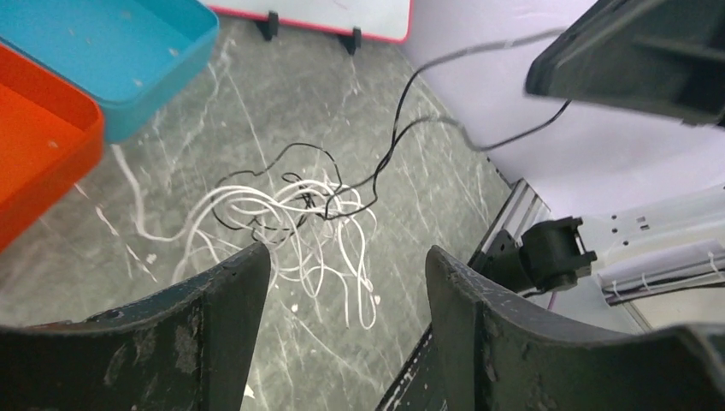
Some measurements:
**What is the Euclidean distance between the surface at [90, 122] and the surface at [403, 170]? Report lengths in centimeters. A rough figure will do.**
39 centimeters.

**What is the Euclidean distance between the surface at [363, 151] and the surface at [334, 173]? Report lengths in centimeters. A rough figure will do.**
7 centimeters.

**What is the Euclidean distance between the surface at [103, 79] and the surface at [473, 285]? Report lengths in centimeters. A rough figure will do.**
43 centimeters.

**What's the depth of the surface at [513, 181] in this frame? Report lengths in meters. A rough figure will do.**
0.79 meters.

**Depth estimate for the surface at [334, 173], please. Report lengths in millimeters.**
492 millimeters.

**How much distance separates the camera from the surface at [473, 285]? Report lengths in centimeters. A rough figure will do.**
10 centimeters.

